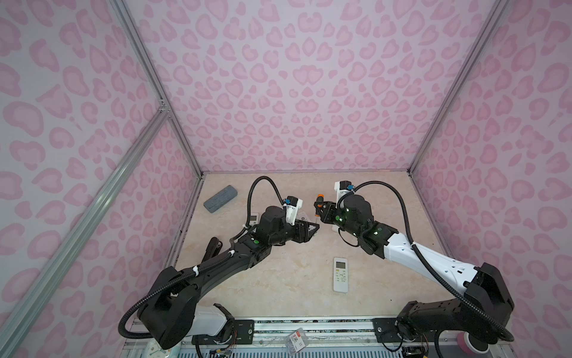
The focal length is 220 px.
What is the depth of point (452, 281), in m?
0.445
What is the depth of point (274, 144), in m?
1.129
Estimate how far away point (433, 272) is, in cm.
45.0
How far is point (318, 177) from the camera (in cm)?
120.7
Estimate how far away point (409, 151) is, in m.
1.189
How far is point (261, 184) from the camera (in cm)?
118.6
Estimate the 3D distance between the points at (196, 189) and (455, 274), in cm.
115.2
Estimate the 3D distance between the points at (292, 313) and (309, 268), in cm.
17.3
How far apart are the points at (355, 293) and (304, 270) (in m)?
0.205
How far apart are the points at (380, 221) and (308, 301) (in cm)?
48.9
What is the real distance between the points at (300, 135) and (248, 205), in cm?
57.1
